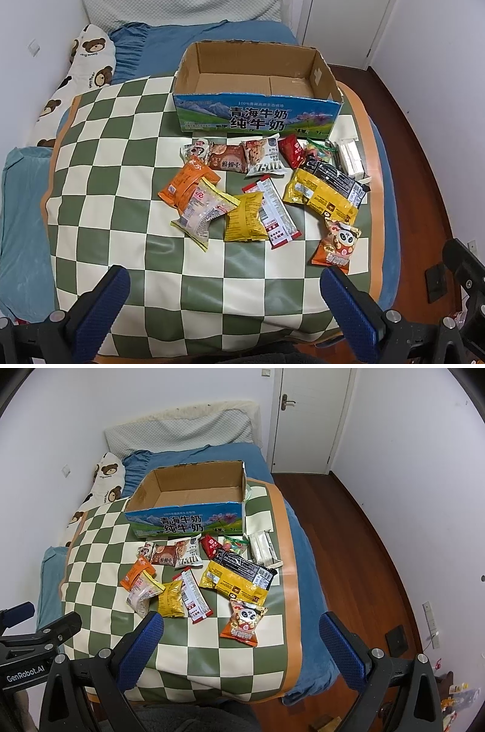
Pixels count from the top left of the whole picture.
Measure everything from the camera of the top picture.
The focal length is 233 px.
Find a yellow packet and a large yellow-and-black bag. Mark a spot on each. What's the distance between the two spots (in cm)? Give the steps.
Yellow packet: at (245, 218), depth ≈ 43.0 cm
Large yellow-and-black bag: at (326, 190), depth ≈ 42.9 cm
Difference across the image ≈ 17.3 cm
Depth difference = 43.0 - 42.9 = 0.1 cm
Total distance = sqrt(difference across the image^2 + depth difference^2) = sqrt(17.3^2 + 0.1^2) = 17.3 cm
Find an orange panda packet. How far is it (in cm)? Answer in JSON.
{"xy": [336, 243], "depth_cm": 39.9}
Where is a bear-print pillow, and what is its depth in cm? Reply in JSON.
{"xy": [87, 63], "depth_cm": 105.3}
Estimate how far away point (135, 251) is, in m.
0.44
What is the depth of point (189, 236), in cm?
45.3
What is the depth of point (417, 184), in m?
1.37
